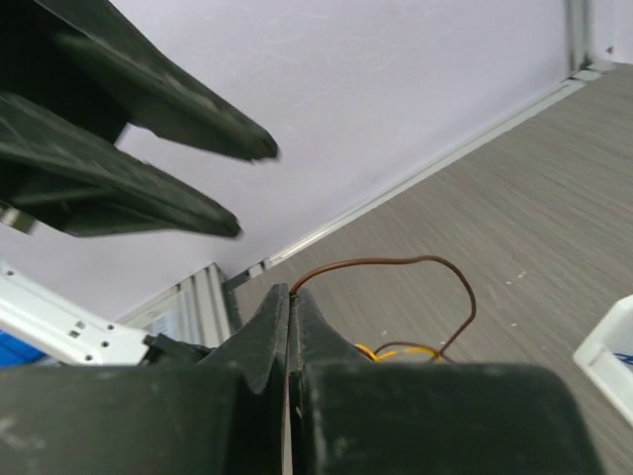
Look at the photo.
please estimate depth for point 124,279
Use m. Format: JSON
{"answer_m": 0.718}
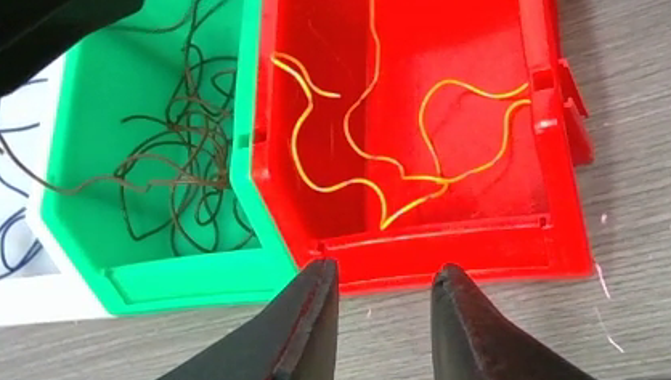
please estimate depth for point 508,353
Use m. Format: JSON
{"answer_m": 0.090}
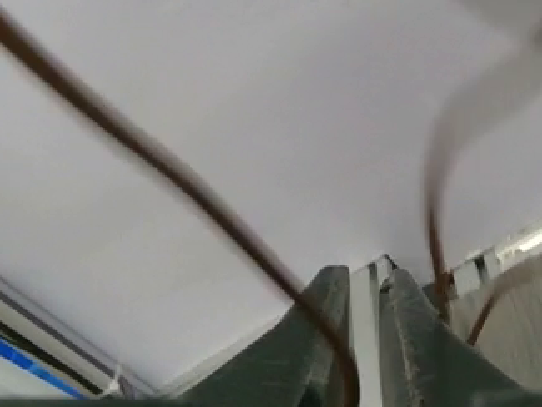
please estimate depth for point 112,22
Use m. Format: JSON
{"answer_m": 0.535}
